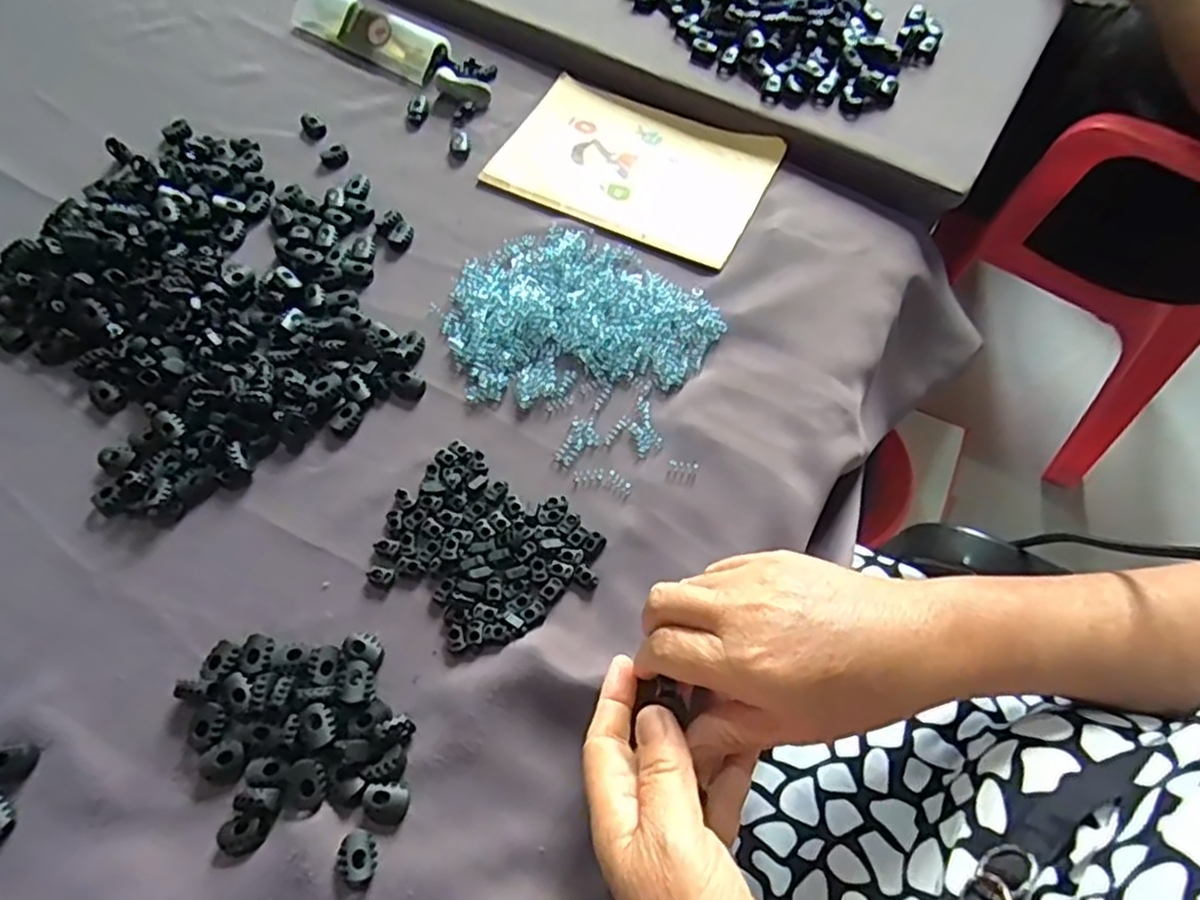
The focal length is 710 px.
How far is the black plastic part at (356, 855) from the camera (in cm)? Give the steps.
Edge pixels: (356, 829), (356, 890)
Physical size ≈ 2.8 cm
Apparent size = 890 − 829 = 61 px
Depth = focal length × physical size / apparent size = 710 × 2.8 / 61 = 32.6 cm
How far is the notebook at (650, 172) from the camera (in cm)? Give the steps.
Edge pixels: (522, 121), (756, 207)
Physical size ≈ 20.0 cm
Apparent size = √((756 − 522)² + (207 − 121)²) = 249 px
Depth = focal length × physical size / apparent size = 710 × 20.0 / 249 = 57.0 cm
